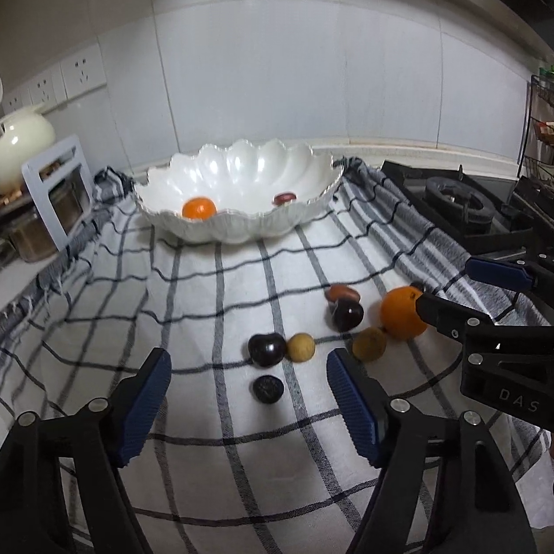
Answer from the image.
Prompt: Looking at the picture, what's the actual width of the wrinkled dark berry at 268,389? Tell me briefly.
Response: 0.02 metres or so.

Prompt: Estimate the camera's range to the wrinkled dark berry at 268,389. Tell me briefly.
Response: Roughly 0.18 metres from the viewpoint.

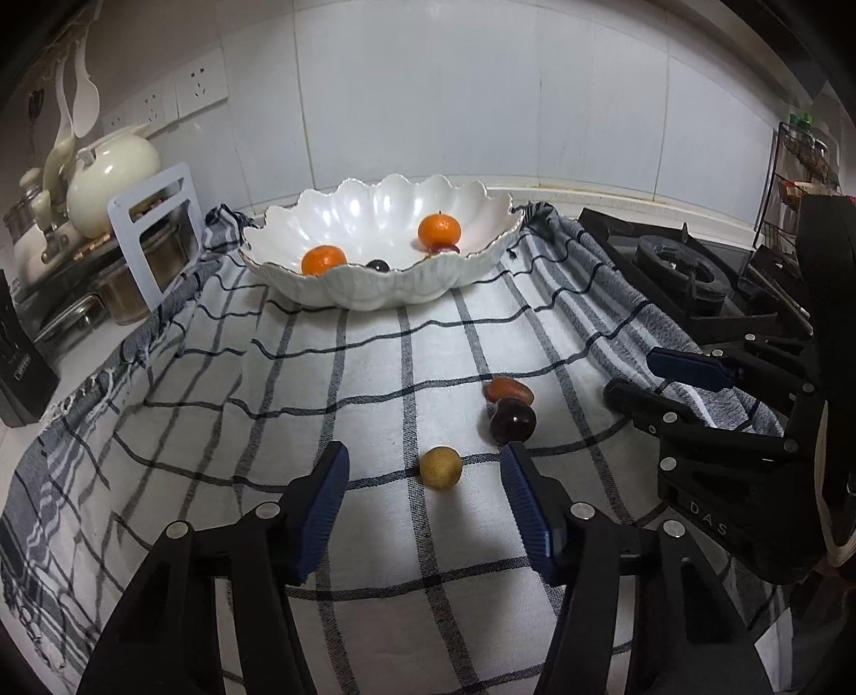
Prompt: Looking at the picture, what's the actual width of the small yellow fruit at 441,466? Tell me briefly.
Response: 0.02 metres or so.

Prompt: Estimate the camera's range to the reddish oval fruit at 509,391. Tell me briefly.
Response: Roughly 0.20 metres from the viewpoint.

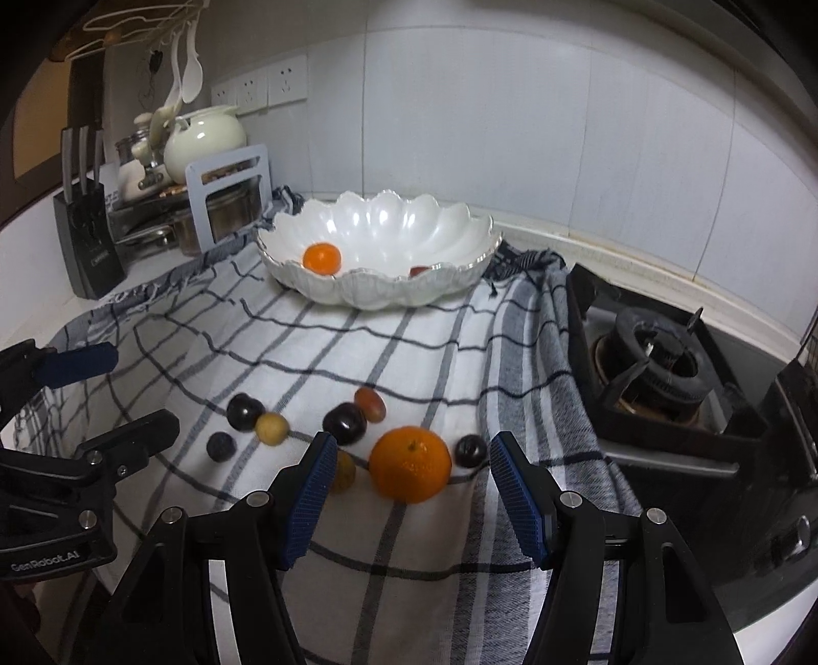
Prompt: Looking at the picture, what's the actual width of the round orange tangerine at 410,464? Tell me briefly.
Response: 0.05 metres or so.

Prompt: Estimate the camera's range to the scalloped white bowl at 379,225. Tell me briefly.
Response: Roughly 0.45 metres from the viewpoint.

